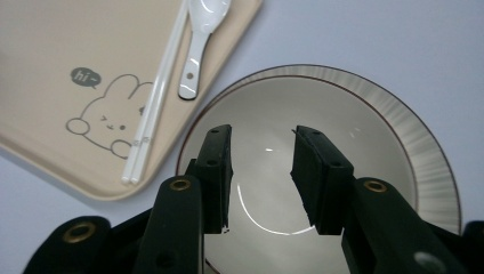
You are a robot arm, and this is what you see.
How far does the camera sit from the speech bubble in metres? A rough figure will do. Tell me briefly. From where the picture was taken, the speech bubble is about 0.23 m away.
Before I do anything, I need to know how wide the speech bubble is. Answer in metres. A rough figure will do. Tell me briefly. The real-world width of the speech bubble is close to 0.02 m.
